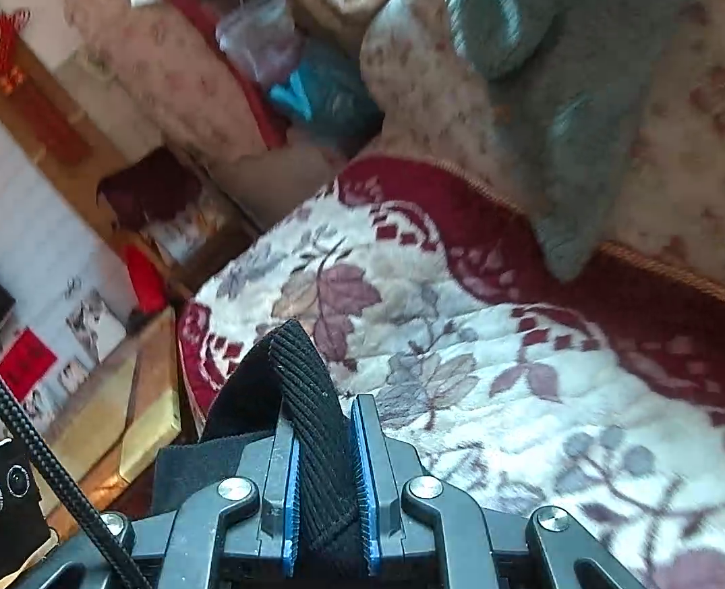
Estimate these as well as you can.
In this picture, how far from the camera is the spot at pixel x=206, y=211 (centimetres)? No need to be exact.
141 cm
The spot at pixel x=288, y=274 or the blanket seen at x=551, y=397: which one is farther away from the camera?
The spot at pixel x=288, y=274
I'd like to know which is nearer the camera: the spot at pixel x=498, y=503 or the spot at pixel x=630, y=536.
The spot at pixel x=630, y=536
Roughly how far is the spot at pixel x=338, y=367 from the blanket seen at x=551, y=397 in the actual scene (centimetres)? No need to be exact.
27 cm
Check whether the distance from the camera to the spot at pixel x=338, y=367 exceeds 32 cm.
Yep
